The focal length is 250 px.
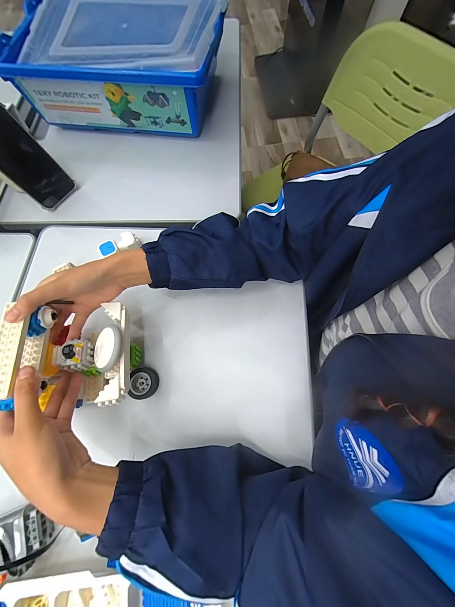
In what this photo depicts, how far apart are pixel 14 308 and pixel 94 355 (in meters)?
0.104

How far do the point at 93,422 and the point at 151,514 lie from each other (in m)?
0.173

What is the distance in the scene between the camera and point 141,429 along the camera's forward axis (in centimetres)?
36.1

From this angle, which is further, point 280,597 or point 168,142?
point 168,142

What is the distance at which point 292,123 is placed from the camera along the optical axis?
4.135ft

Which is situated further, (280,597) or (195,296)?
(195,296)

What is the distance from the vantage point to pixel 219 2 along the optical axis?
0.407 m

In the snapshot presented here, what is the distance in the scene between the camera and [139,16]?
1.393 ft

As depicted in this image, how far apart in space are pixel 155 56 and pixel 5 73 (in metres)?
0.266

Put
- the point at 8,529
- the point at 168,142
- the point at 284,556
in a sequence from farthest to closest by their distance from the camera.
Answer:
the point at 168,142 → the point at 8,529 → the point at 284,556

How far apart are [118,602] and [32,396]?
0.858ft

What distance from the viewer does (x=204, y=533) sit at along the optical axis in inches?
9.28

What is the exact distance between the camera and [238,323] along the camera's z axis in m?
0.407

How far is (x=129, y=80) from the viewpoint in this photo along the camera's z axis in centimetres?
38.0

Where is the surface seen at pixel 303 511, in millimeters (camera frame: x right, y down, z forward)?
(70, 190, 243)

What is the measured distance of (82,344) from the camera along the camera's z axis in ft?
1.013

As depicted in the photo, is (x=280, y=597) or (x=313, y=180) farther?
(x=313, y=180)

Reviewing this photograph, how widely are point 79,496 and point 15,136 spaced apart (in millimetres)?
520

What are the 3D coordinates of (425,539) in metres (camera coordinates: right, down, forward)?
(0.123, 0.145, 0.166)

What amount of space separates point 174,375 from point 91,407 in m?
0.122

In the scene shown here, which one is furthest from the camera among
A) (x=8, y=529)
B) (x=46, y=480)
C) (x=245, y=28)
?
(x=245, y=28)

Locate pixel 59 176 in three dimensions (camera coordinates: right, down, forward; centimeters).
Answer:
(-32.7, -24.9, 45.6)

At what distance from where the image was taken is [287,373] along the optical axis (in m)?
0.383
